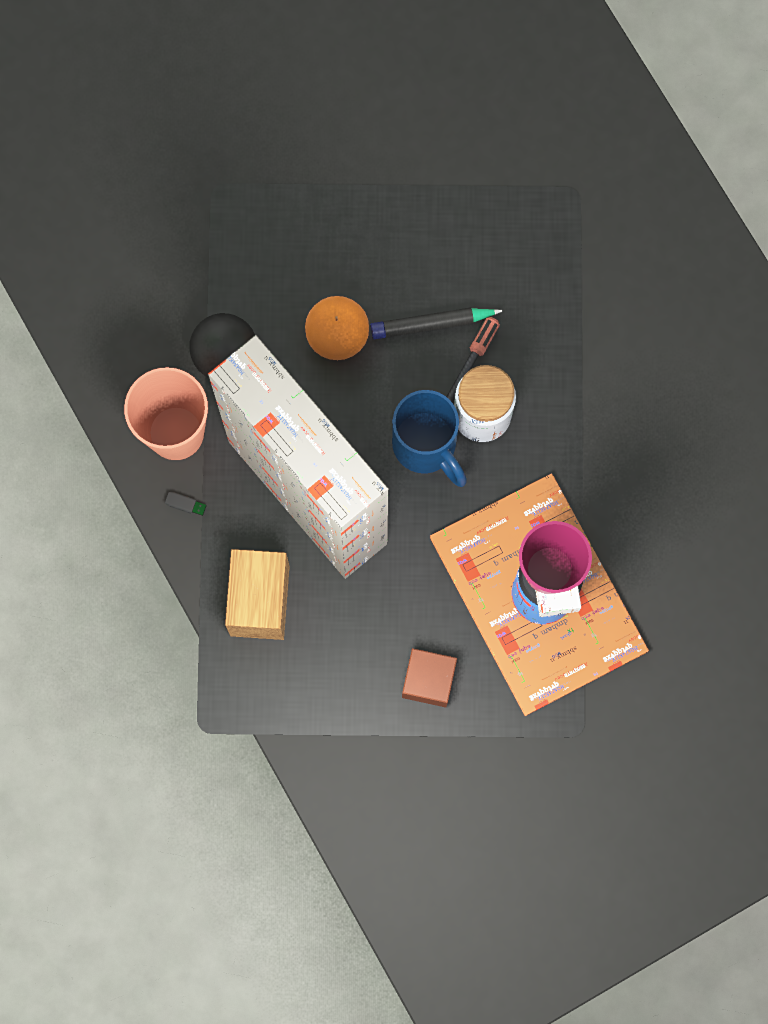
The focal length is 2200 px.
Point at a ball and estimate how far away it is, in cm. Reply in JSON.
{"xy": [217, 340], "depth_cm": 232.7}
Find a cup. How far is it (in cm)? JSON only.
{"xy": [167, 412], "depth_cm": 238.4}
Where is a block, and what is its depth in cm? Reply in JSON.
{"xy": [429, 678], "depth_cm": 228.4}
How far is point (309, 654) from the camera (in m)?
2.337
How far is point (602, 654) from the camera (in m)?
2.326
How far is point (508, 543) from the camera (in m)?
2.349
